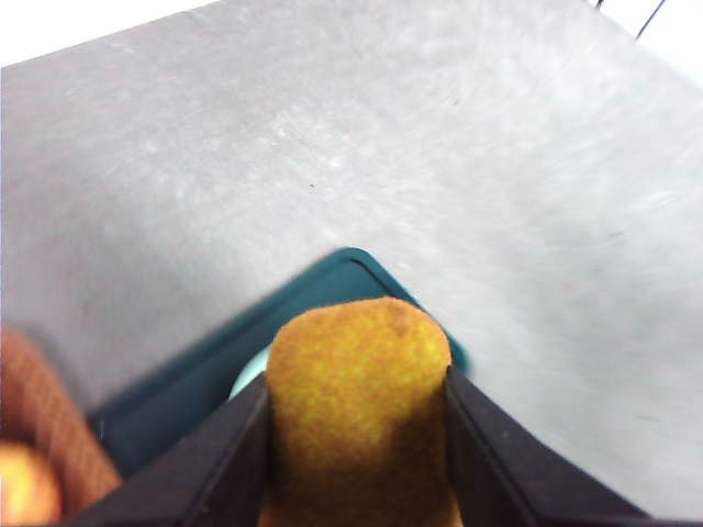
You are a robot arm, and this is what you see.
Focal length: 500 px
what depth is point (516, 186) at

554 millimetres

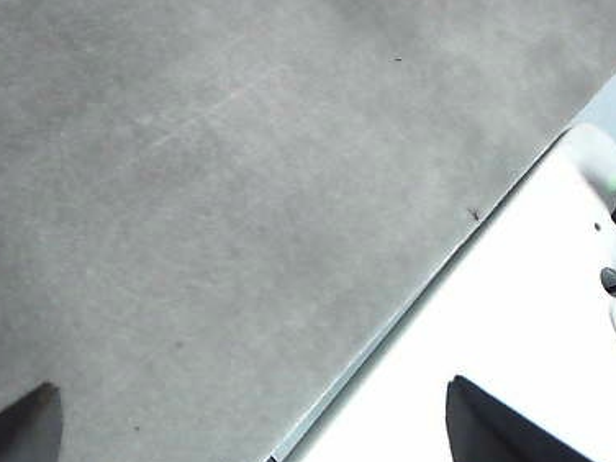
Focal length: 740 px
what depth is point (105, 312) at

317 millimetres

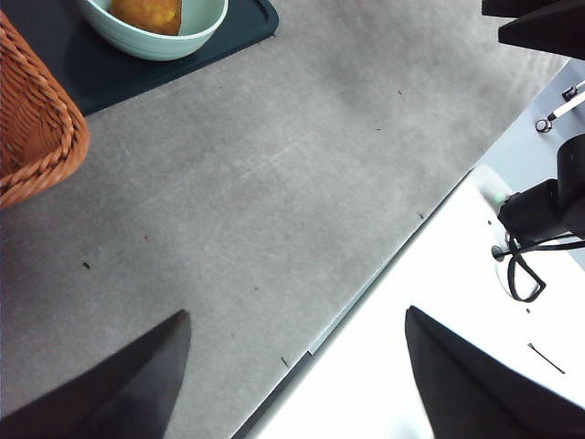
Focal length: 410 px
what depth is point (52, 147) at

248 millimetres

